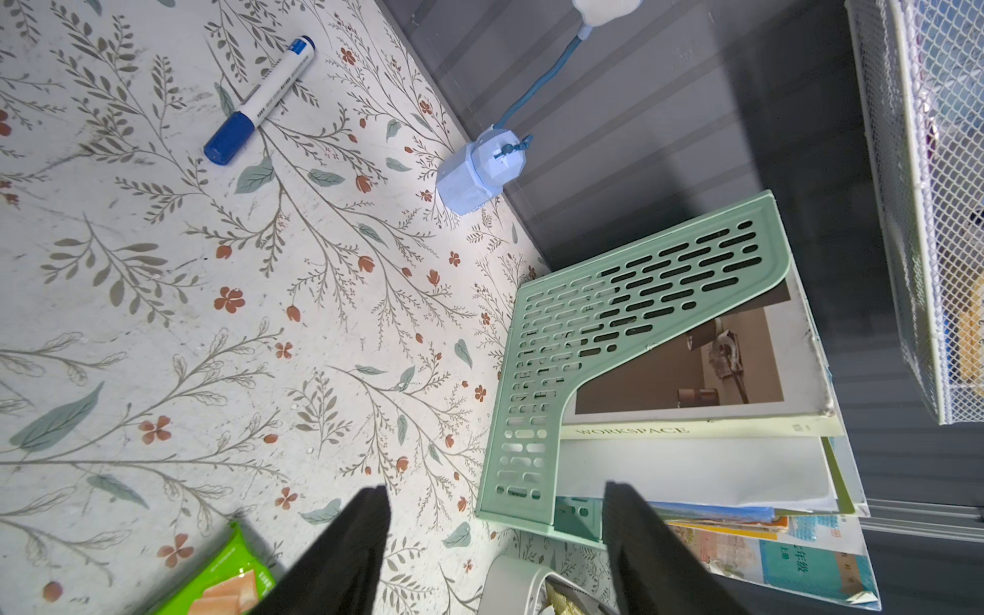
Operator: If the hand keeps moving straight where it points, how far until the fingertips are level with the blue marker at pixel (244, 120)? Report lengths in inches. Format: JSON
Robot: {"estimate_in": 8.4}
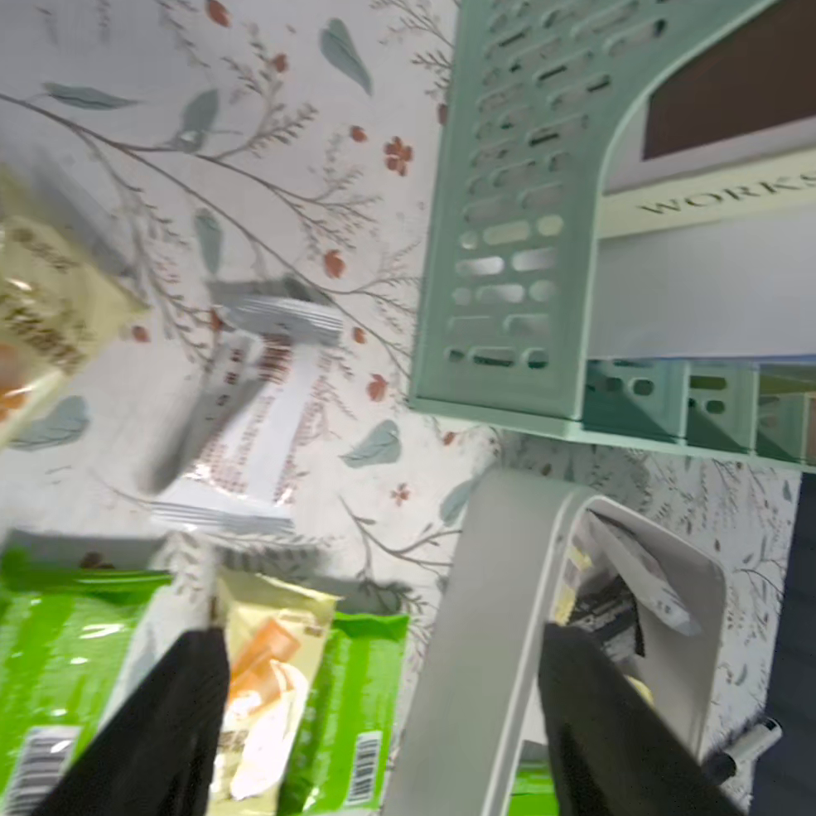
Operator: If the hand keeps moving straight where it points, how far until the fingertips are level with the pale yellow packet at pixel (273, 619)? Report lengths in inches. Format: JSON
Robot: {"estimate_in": 3.0}
